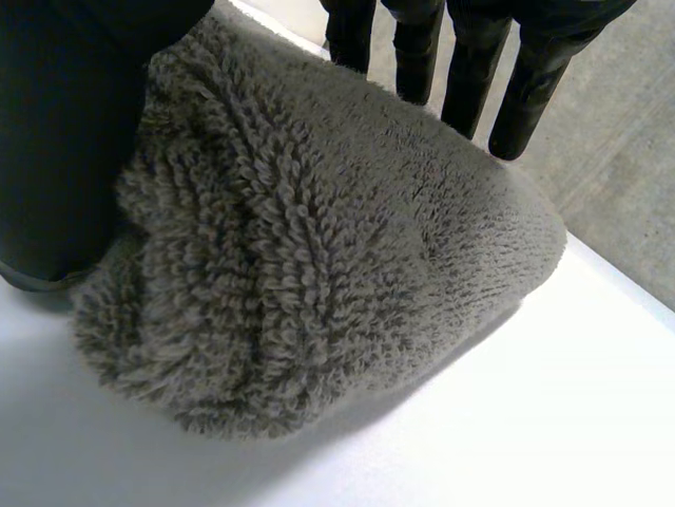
please estimate depth for pixel (644, 204)
No need to be exact. Tell me briefly. -> Maybe 554 mm.
Estimate how far pixel (644, 135) lies from pixel (644, 204) in the physical scene. No need to be exact. Answer in a sentence. -> It's about 91 mm.
For pixel (621, 97) and pixel (652, 453), which is farther from the camera? Tell me briefly. -> pixel (621, 97)
Camera-to-pixel (516, 50) range? No need to be exact. Tell me briefly. -> Roughly 638 mm from the viewpoint.
